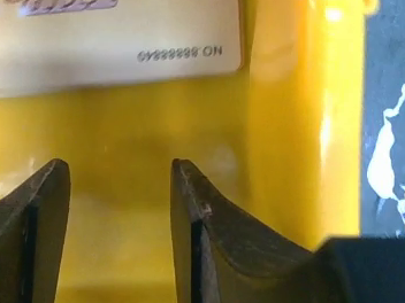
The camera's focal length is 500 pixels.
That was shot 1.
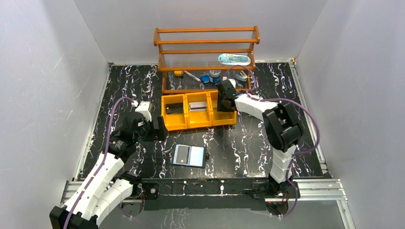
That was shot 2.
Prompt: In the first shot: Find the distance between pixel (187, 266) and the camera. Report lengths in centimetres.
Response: 10.1 cm

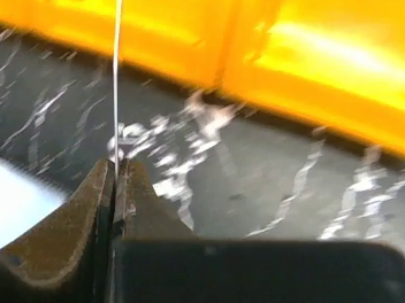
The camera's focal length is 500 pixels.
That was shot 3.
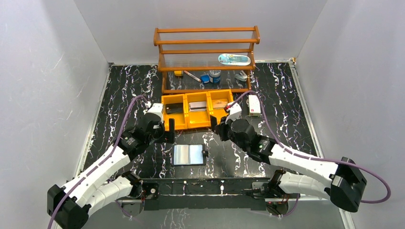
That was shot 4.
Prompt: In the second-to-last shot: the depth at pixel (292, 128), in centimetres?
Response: 29.2 cm

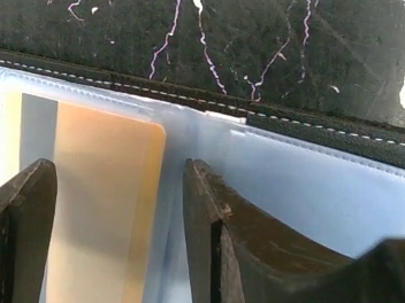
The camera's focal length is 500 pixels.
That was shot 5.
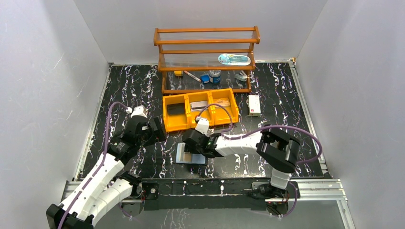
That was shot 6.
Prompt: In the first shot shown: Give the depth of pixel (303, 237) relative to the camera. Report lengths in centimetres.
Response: 10.1 cm

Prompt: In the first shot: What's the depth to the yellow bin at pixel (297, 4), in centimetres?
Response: 8.3 cm

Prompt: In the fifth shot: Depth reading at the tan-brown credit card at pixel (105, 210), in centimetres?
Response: 16.1 cm

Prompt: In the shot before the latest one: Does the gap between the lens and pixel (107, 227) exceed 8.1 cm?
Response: Yes

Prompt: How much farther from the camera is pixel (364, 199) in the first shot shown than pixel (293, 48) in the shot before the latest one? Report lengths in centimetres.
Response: 4.1 cm

